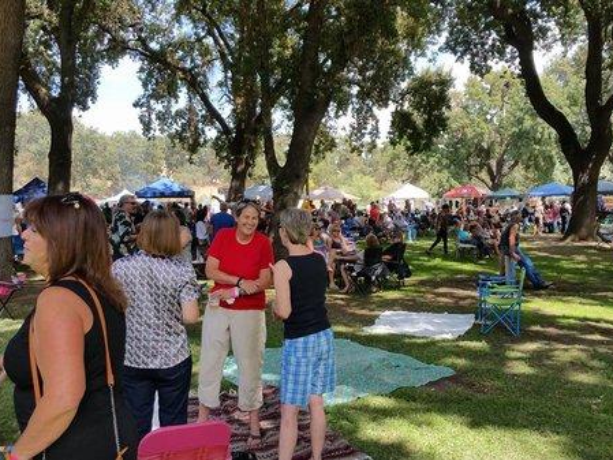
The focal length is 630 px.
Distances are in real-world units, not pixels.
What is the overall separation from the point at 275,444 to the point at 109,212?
21.3 metres

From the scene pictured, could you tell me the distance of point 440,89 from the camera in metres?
19.4

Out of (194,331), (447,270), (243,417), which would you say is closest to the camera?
(243,417)

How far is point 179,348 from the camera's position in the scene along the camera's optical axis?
11.5ft

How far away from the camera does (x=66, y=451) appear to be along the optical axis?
6.30 feet

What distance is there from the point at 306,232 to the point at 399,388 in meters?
2.71

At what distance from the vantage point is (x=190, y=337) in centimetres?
777

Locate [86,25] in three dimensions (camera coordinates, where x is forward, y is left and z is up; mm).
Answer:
(18025, 6224, 5801)

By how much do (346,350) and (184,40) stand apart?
58.0ft

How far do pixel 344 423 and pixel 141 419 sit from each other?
6.62 feet

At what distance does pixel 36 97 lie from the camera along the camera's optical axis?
15.0 metres

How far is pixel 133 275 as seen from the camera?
11.3 ft

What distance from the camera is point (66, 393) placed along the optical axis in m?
1.84

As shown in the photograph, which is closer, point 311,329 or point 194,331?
point 311,329

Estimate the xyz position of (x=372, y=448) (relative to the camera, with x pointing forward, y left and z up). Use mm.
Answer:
(4554, -473, -1577)

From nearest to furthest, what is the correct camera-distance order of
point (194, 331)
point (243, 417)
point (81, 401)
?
point (81, 401), point (243, 417), point (194, 331)

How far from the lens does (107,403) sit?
1.99 metres

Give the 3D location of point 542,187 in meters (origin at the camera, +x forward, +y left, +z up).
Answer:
(32.25, -12.13, 2.17)

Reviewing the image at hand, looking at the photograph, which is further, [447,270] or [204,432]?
[447,270]

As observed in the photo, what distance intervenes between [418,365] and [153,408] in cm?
373

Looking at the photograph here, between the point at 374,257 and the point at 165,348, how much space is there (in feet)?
28.1

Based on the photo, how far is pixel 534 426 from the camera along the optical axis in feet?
16.4
